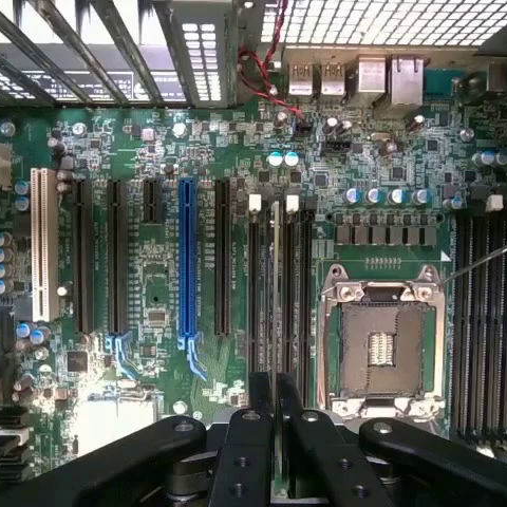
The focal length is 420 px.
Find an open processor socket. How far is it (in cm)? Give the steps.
Pixel: (380, 342)
Edge pixels: (317, 342), (444, 344)
Size in the image = √((444 − 317)² + (344 − 342)²) = 127 px
Actual size ≈ 7.7 cm
Depth = focal length × actual size ÷ size in the image = 420 × 7.7 ÷ 127 = 25.5 cm
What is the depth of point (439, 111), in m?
0.246
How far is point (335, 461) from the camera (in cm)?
8.5
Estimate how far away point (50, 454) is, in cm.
25.0
